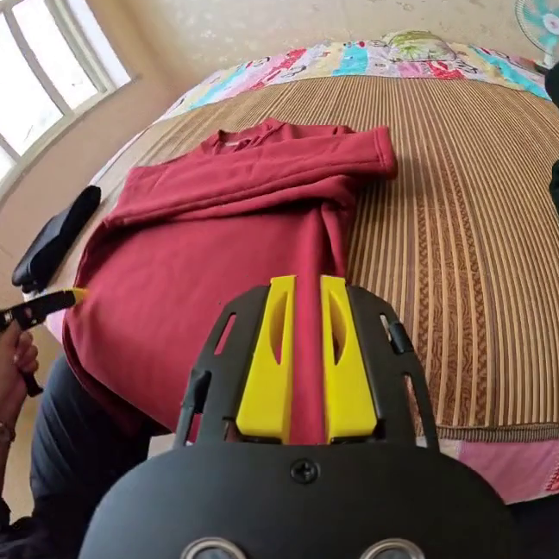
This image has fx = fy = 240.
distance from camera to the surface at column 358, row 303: 98 millimeters
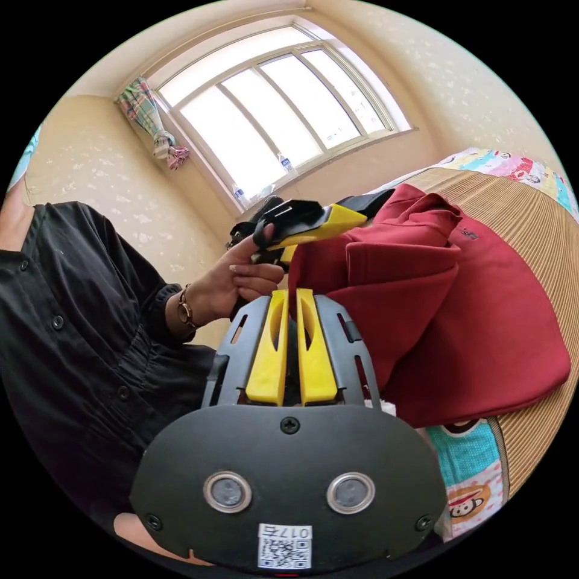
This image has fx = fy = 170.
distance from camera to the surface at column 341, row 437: 39 millimeters
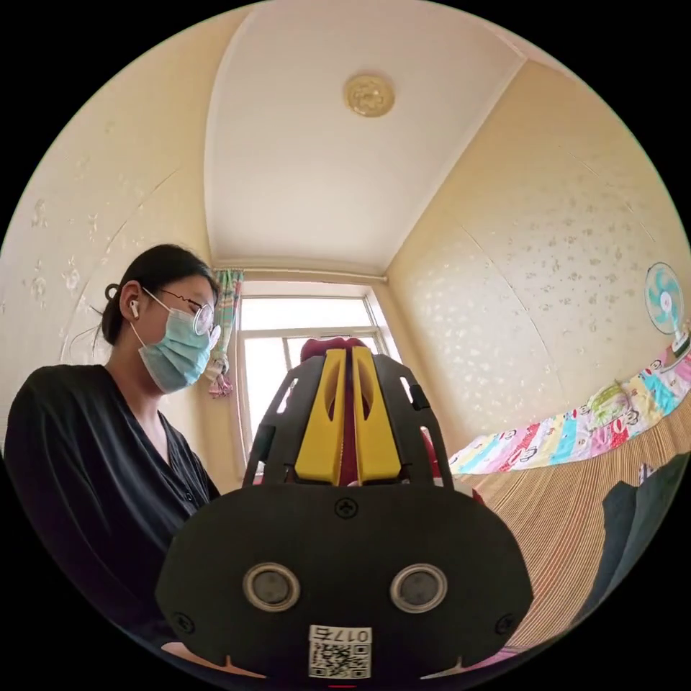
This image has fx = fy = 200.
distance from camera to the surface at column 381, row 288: 3229 millimeters
